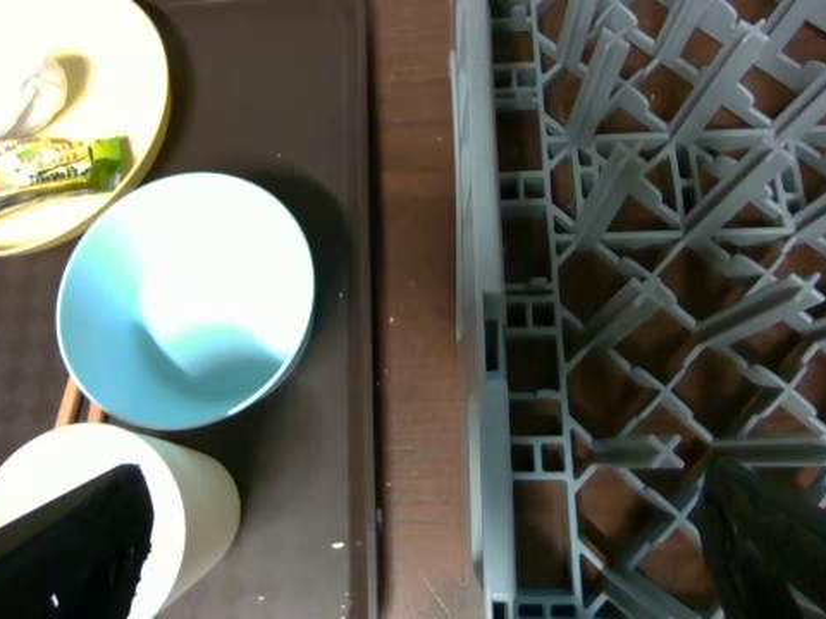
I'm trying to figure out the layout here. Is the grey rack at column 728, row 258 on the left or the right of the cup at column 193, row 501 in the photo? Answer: Right
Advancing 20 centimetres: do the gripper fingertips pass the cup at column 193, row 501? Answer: Yes
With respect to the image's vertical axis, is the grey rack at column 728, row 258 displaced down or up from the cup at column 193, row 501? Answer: Up
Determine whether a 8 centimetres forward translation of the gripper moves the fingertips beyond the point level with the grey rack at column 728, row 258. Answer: No
